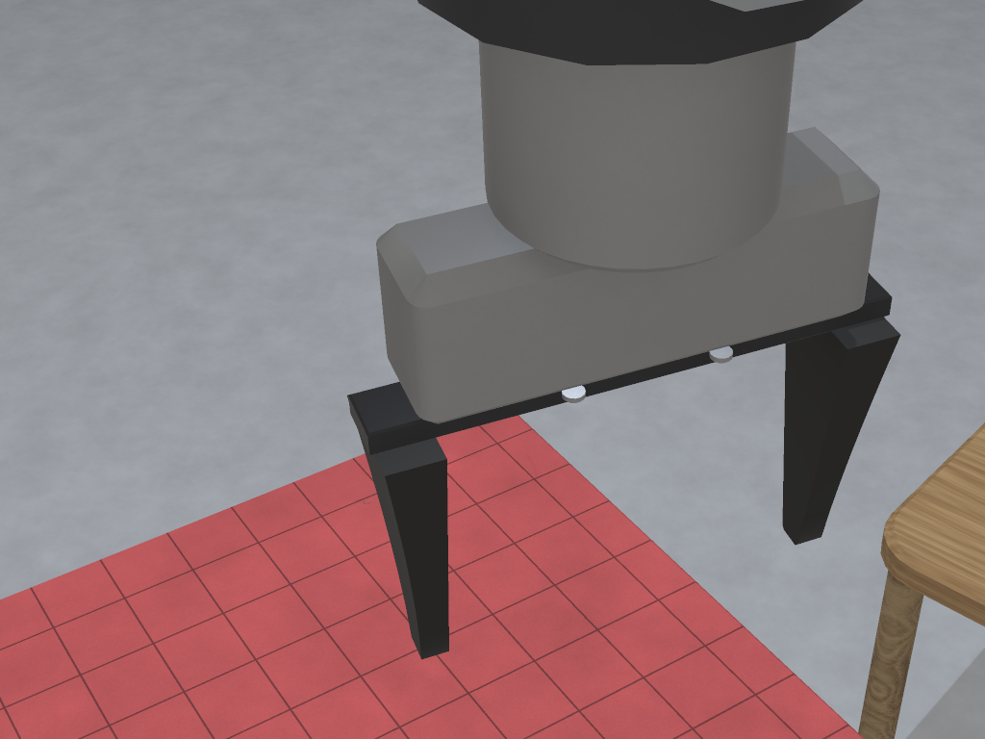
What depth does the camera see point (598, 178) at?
0.28 m
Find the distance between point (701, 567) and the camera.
1.76 m
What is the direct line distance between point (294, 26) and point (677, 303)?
2.74 m
